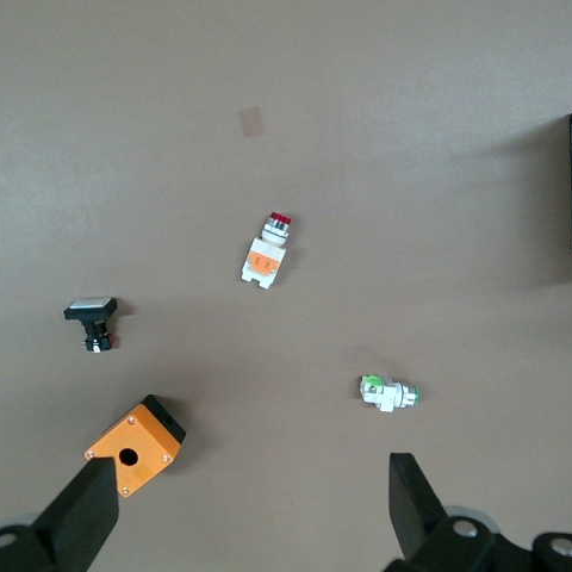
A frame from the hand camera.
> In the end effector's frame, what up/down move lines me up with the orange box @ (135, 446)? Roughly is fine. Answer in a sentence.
The TCP, moving up or down in the tool frame to center on the orange box @ (135, 446), needs to go 6 inches down.
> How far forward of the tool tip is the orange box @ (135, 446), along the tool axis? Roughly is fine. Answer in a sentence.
The forward offset of the orange box @ (135, 446) from the gripper's fingertips along the tool axis is 13 inches.
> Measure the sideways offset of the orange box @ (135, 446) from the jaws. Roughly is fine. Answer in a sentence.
Compared with the fingertips, the orange box @ (135, 446) sits off to the side by 6 inches to the left.
